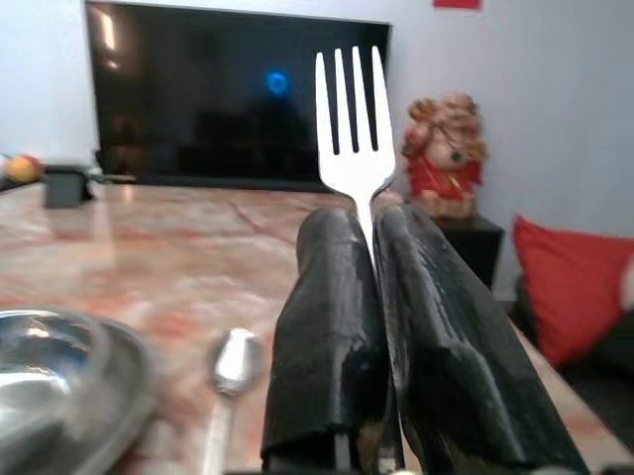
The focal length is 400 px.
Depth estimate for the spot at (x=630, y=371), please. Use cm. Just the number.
70.2
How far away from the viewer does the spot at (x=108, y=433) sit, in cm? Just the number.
20.4
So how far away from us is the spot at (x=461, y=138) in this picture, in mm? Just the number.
1409
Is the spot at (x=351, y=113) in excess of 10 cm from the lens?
yes
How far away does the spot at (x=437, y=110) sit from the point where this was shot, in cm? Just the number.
140.4
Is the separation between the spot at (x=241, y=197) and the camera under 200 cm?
yes
